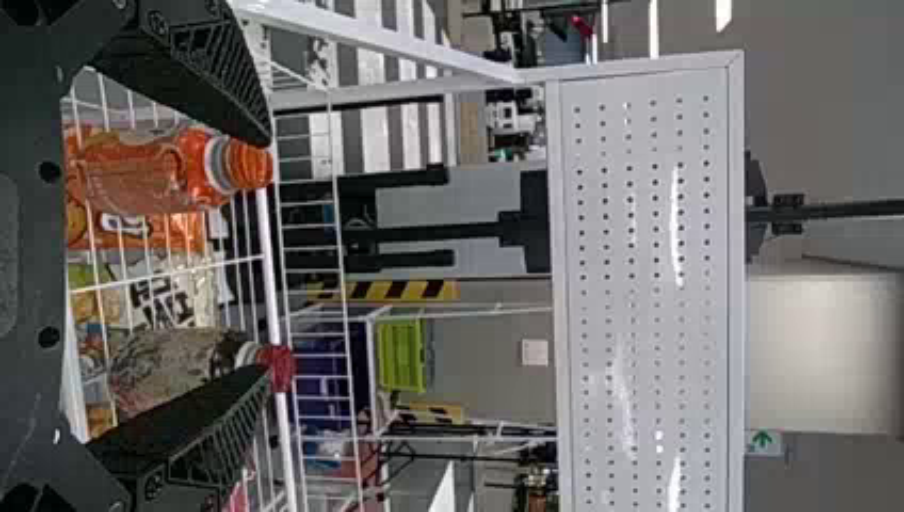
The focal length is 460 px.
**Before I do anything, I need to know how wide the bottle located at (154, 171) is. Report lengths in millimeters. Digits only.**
59

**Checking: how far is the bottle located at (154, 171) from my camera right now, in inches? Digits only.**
12.2

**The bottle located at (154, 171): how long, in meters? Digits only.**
0.129

